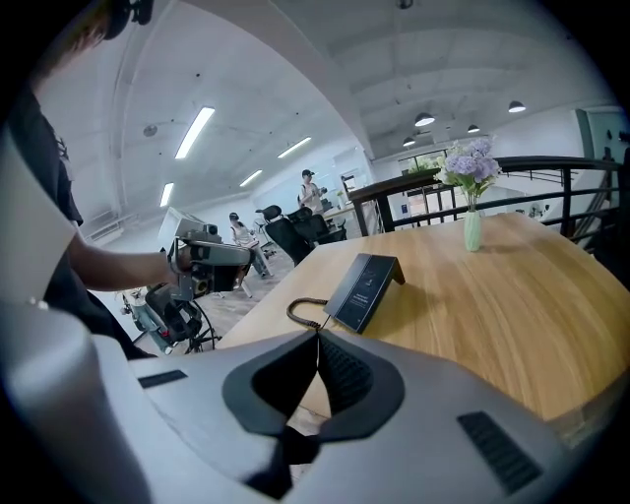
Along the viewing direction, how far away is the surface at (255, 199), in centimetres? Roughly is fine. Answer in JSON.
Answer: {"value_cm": 552}
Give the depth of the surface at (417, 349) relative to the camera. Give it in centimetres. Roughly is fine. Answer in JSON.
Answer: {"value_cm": 21}
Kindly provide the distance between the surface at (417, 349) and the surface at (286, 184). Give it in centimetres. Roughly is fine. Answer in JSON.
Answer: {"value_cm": 563}
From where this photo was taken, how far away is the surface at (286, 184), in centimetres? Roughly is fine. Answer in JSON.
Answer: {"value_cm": 499}
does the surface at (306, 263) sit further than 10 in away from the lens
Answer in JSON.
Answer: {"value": true}
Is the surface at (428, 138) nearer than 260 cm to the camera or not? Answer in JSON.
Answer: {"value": false}
